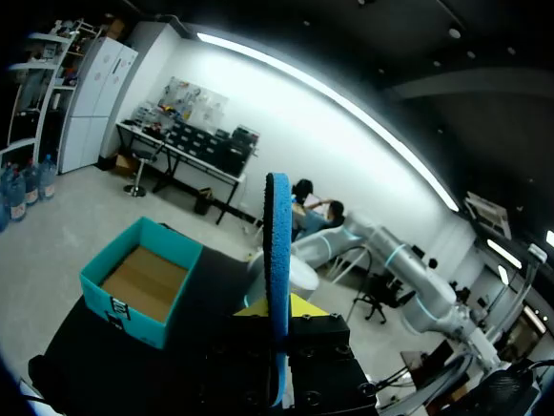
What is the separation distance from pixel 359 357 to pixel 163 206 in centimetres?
314.2

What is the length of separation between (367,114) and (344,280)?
277.4 cm

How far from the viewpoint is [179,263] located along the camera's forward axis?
75.1cm

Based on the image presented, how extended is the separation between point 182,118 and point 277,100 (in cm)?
149.8

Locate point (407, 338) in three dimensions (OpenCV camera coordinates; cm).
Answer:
(219.6, 216.8, 232.4)

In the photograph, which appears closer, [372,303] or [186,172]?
[372,303]

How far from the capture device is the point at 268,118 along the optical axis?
2.915 m

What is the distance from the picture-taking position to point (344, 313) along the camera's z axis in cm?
236.3

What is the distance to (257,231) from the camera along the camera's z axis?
327.3 cm

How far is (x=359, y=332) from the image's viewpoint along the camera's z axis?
2088mm

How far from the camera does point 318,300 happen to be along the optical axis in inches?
93.76

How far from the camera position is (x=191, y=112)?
2.629 metres

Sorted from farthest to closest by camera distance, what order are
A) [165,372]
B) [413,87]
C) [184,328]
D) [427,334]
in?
[427,334]
[413,87]
[184,328]
[165,372]

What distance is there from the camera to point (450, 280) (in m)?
4.200

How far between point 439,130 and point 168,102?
4694 millimetres

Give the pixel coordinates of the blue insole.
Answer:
[278, 242]

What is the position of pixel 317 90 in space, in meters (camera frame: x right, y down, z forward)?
(0.624, -1.908, 2.806)

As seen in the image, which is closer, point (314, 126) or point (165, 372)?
point (165, 372)
